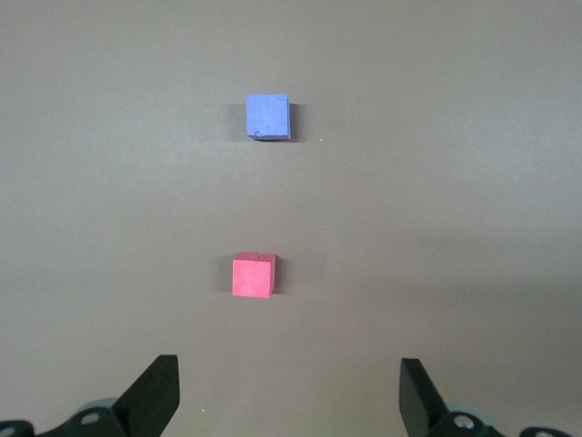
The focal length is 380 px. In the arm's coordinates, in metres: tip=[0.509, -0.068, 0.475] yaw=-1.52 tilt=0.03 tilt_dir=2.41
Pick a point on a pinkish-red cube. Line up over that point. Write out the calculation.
Pinkish-red cube: pixel (254, 274)
Going straight down, the gripper lands at: (312, 244)
Gap right in the picture: about -0.091 m
Gap up in the picture: about -0.039 m
Picture right, in the arm's axes = (cos(yaw), sin(yaw)) = (cos(-1.52), sin(-1.52)) = (0.051, -0.999)
Picture up, in the arm's axes = (-sin(yaw), cos(yaw)) = (0.999, 0.051)
Move = gap right * picture right + gap up * picture up = -0.091 * (0.051, -0.999) + (-0.039) * (0.999, 0.051) = (-0.044, 0.089) m
Target = tip + move = (0.509, -0.068) + (-0.044, 0.089) = (0.465, 0.021) m
Distance to move = sqrt((-0.044)^2 + 0.089^2) = 0.099 m
Lined up already (within 0.02 m)? 0.099 >= 0.02, so no
